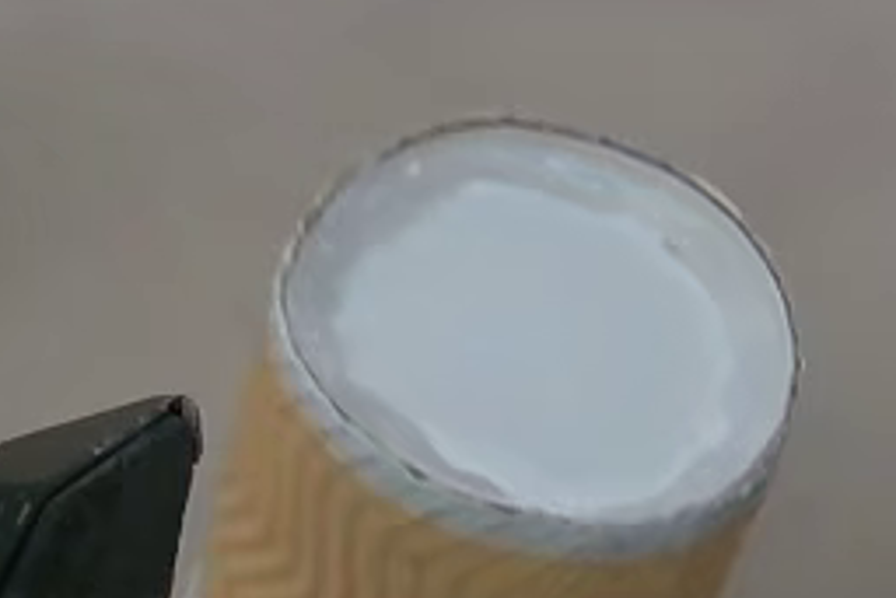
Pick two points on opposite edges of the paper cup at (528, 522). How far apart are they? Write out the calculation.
Actual size ≈ 5.5 cm
Opposite edges: (231, 437), (725, 579)
Apparent size = sqrt((725 - 231)^2 + (579 - 437)^2) = 514 px
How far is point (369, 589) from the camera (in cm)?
13.9
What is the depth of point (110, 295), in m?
0.22
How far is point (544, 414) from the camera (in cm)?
13.1
